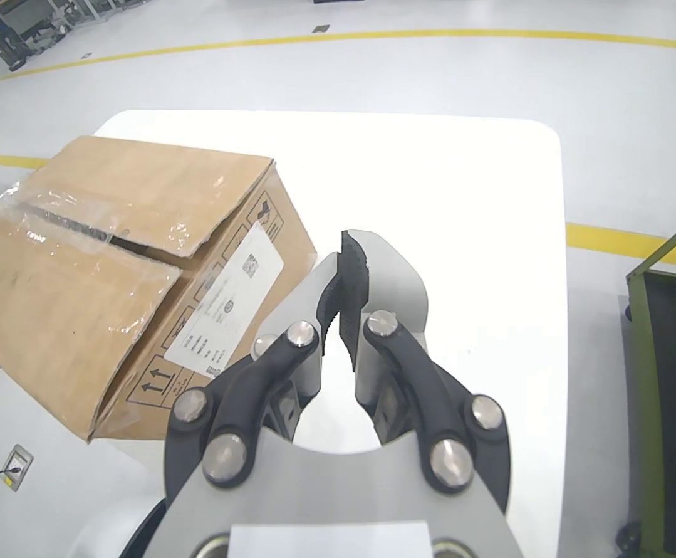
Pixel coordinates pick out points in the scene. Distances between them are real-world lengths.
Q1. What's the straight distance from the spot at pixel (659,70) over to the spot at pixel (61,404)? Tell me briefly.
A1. Roughly 2.382m in a straight line.

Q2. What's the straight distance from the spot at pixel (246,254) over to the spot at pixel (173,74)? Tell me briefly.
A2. Roughly 2.607m in a straight line.

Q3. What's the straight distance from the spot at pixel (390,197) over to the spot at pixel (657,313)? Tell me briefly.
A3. Roughly 0.833m in a straight line.

